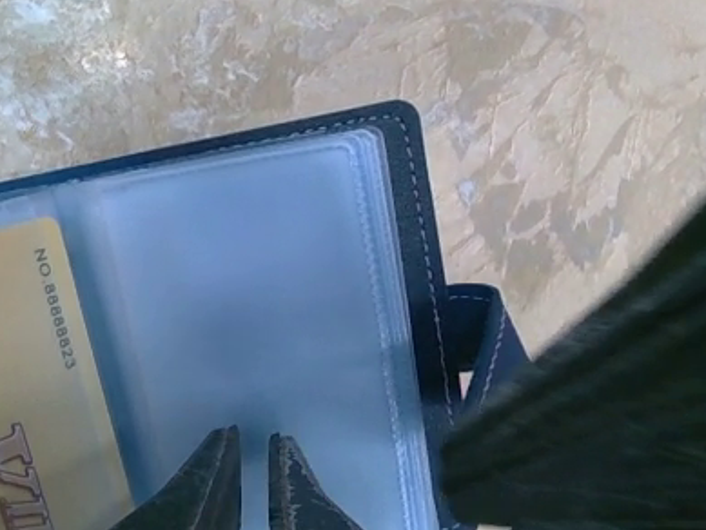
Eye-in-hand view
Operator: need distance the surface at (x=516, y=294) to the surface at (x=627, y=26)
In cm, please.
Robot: Around 11.4cm, point to point.
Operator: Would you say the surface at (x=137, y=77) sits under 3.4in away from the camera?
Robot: No
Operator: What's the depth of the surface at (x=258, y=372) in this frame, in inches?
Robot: It's roughly 5.7in from the lens.
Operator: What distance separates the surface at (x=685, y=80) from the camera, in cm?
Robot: It's 31.3cm away.
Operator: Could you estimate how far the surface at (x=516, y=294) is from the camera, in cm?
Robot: It's roughly 25.1cm from the lens.
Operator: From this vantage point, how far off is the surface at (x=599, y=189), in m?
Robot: The depth is 0.278m.
